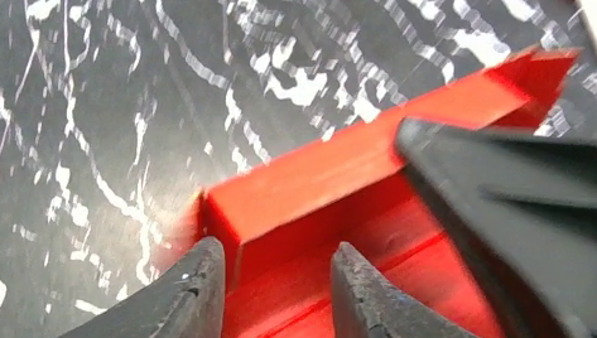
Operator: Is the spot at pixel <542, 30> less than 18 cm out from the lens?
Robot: no
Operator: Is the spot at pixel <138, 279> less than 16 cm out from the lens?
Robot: no
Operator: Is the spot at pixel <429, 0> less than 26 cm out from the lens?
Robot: no
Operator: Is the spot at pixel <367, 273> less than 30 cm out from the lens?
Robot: yes
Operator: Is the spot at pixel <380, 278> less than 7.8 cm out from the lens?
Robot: no
